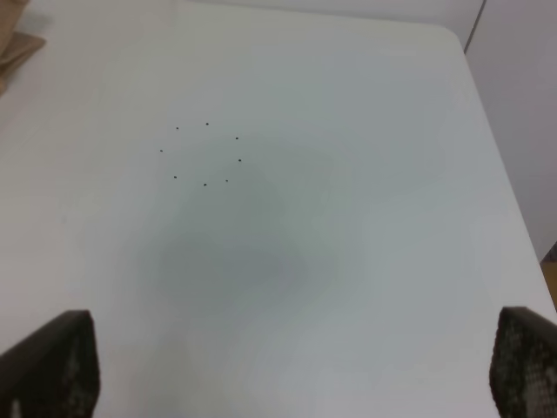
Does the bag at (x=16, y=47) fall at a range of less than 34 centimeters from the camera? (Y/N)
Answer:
N
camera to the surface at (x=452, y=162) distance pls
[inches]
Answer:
About 21.5 inches
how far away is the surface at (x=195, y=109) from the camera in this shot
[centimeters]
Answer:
About 55.7 centimeters
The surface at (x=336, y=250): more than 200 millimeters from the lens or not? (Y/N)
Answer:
Y
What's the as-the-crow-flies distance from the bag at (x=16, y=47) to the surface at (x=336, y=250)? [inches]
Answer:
About 16.3 inches
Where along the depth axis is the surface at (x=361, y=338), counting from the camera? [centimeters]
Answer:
About 40.4 centimeters
